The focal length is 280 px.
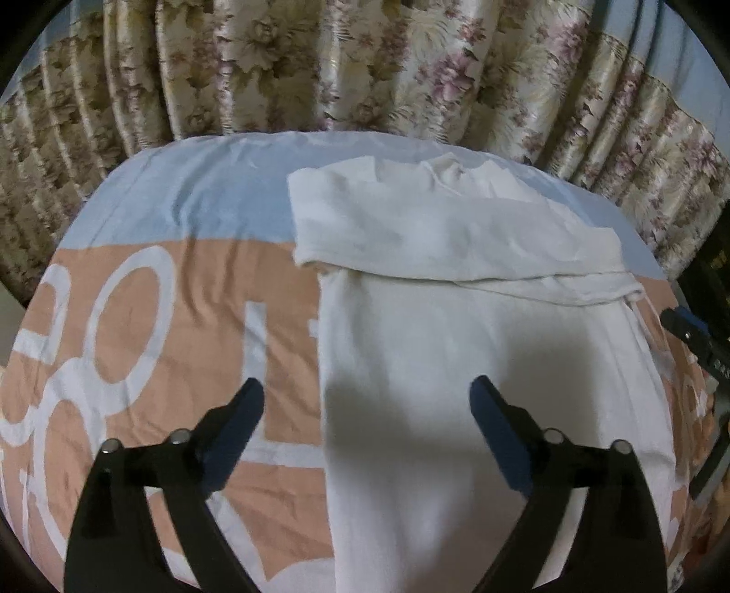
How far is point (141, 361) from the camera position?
15.0 cm

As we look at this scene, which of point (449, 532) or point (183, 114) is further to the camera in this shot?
point (183, 114)

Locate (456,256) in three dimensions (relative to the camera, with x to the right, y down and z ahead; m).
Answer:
(0.077, -0.036, 0.227)

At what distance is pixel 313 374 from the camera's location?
16.8cm

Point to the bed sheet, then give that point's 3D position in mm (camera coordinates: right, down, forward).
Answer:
(150, 346), at (-155, 34, 158)

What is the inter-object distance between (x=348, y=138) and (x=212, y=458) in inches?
15.69

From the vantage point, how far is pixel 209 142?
313 mm

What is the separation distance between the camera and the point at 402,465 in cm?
13.5

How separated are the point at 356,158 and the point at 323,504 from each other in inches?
12.65

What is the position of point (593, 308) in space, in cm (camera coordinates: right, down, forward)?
(24.1, 0.9, 22.4)

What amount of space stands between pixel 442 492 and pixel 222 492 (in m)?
0.126

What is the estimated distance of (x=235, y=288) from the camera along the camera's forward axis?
195mm

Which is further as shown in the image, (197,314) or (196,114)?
(196,114)

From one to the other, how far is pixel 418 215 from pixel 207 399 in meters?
0.228

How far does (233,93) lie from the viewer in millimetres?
379

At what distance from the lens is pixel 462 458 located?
141mm

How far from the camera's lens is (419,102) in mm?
475

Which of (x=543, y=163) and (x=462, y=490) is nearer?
(x=462, y=490)
